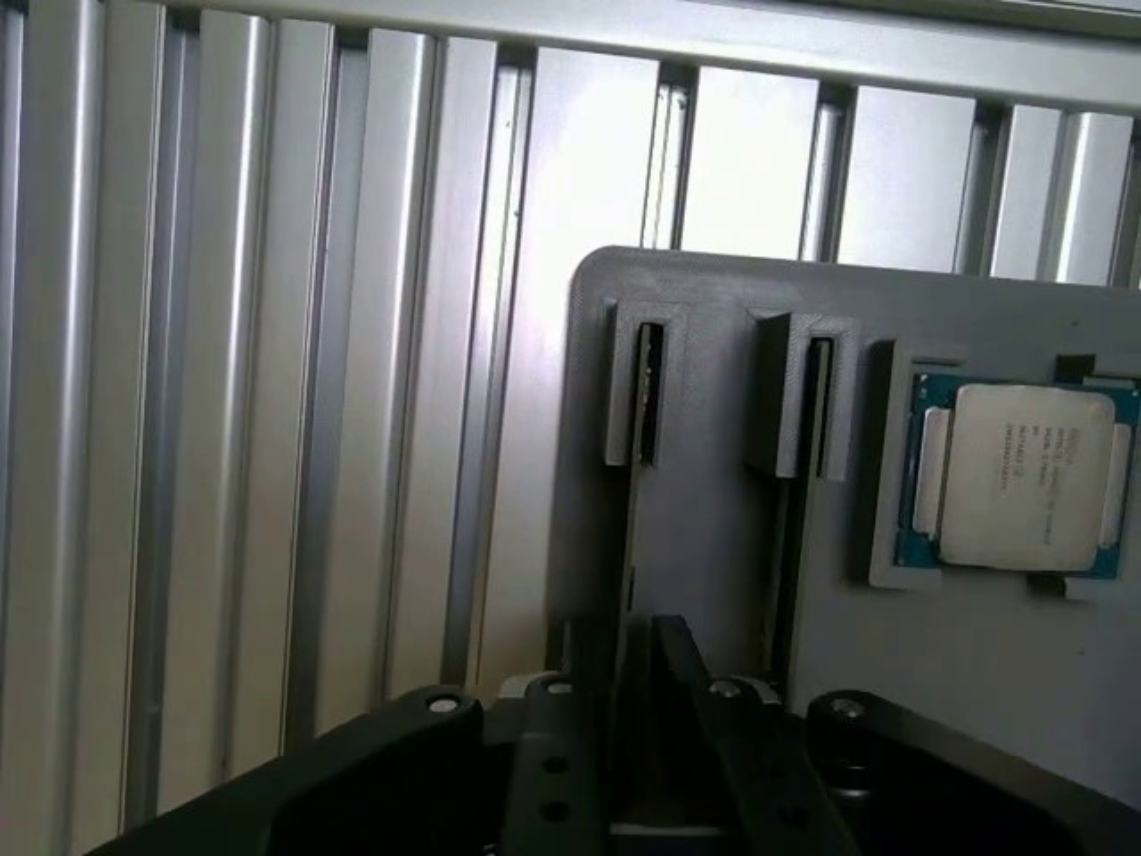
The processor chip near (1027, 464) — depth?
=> Roughly 15.9cm.
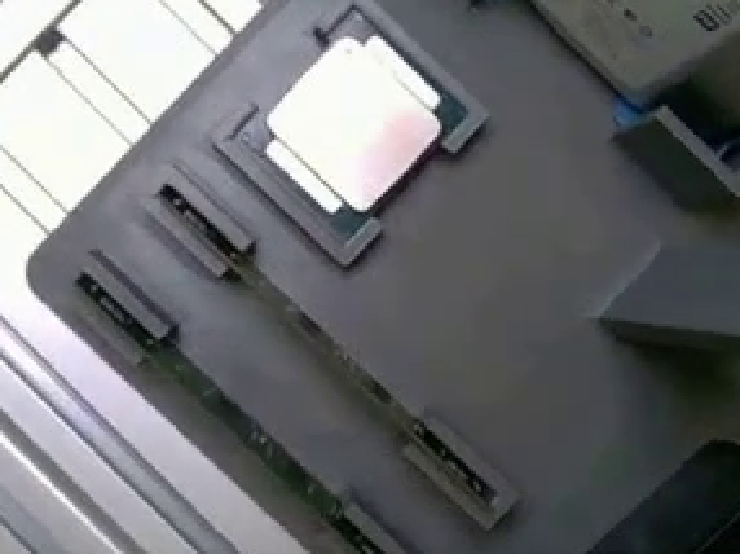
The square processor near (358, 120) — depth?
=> Roughly 30.7cm.
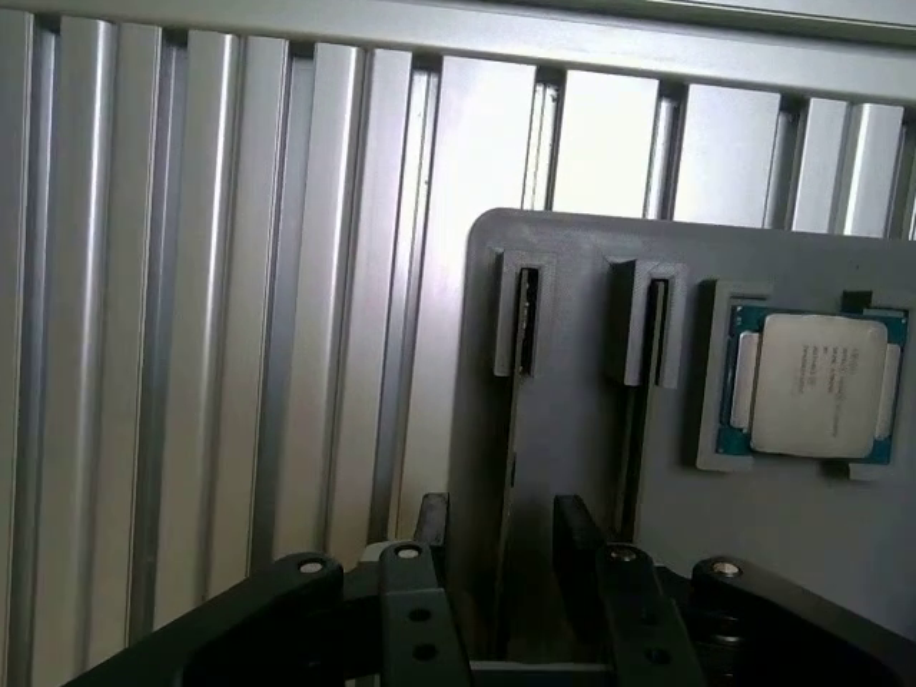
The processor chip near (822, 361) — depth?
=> Roughly 16.5cm.
